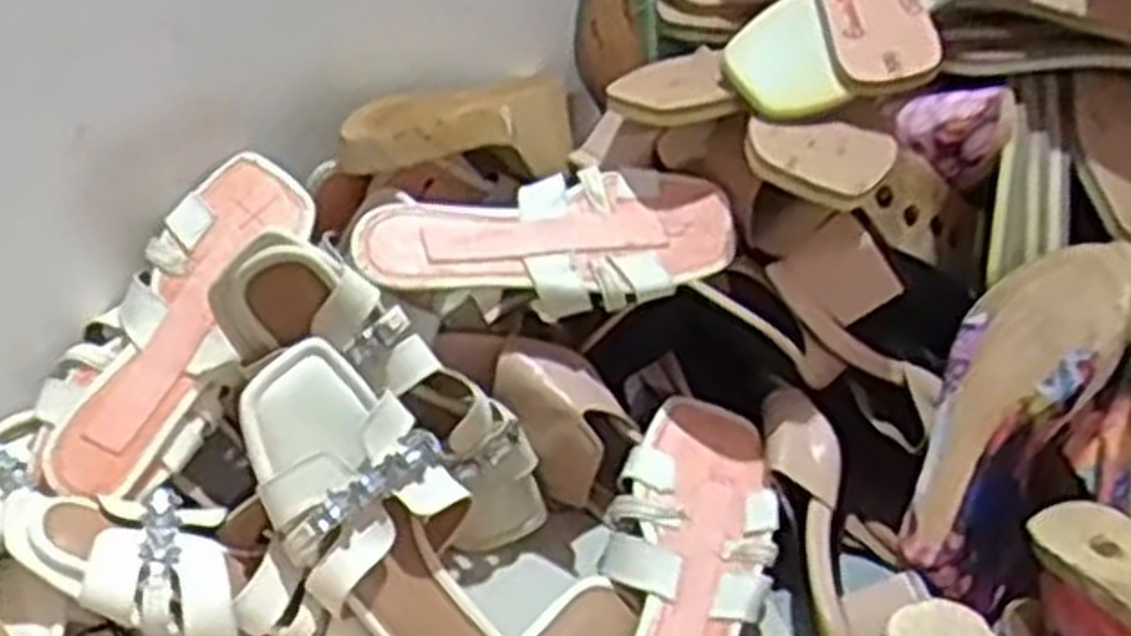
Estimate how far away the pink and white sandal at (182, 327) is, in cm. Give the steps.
Edge pixels: (277, 166), (65, 496)
Real size ≈ 23.6 cm
Size in pixels = √((277 - 65)² + (496 - 166)²) = 392 px
Focal length ≈ 1180 px
Depth = focal length × real size / size in pixels = 1180 × 23.6 / 392 = 71.0 cm
